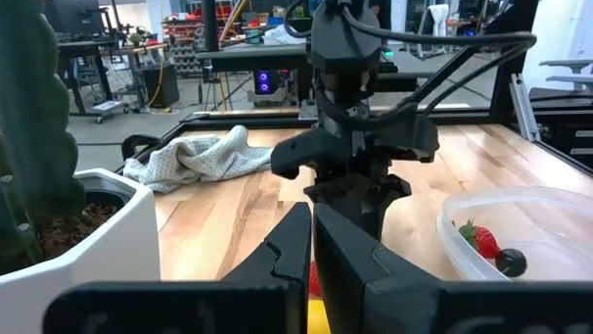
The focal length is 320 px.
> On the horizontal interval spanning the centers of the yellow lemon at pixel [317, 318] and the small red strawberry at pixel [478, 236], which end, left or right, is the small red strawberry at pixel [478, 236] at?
Right
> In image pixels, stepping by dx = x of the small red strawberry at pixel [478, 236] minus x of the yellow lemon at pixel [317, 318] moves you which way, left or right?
Right
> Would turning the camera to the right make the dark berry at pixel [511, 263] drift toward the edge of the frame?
No
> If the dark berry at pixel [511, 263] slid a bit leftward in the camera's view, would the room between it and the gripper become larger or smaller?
Smaller
